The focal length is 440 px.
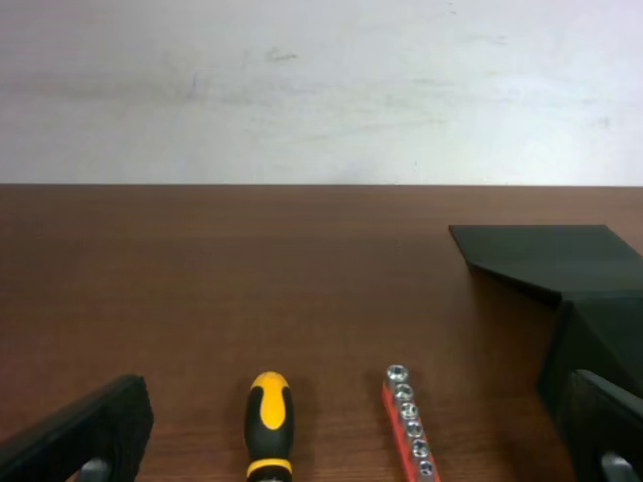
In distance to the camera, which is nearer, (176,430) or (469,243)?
(176,430)

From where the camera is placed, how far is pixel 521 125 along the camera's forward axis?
22.90 inches

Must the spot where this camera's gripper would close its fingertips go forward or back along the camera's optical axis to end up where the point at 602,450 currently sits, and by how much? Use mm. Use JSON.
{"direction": "back", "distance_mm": 18}

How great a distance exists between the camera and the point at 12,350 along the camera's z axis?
13.65 inches

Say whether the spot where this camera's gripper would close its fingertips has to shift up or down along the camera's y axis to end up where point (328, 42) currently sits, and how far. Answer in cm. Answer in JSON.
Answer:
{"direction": "up", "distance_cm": 27.5}

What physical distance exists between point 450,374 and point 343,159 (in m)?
0.36

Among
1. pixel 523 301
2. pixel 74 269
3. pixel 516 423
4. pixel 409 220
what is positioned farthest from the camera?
pixel 409 220

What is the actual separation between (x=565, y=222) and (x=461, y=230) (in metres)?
0.15

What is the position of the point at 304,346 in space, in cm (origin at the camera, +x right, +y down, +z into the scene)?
(-1.3, 8.3, 34.7)

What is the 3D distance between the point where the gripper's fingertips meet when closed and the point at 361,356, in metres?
0.25

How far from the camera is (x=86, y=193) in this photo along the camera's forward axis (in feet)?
1.94

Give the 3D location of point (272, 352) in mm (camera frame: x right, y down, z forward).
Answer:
(-37, 87, 341)

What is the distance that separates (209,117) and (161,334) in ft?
1.03

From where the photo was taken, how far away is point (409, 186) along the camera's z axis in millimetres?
620

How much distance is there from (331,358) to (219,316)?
0.11m

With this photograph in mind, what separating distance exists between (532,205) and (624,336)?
1.065 ft

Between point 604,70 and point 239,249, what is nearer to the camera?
point 239,249

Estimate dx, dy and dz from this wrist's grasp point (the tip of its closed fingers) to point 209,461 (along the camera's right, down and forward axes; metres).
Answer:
(-0.074, 0.097, 0.169)

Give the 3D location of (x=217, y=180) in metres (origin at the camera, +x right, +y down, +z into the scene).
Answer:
(-0.142, -0.084, 0.615)

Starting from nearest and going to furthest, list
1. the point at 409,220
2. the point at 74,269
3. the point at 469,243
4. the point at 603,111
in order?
1. the point at 74,269
2. the point at 469,243
3. the point at 409,220
4. the point at 603,111

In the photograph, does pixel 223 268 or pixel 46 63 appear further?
pixel 46 63

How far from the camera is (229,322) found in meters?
0.37

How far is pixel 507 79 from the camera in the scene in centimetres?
55.0

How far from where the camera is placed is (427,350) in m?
0.34

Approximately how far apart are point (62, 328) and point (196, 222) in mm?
192

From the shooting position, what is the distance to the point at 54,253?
0.47 meters

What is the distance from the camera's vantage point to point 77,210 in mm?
548
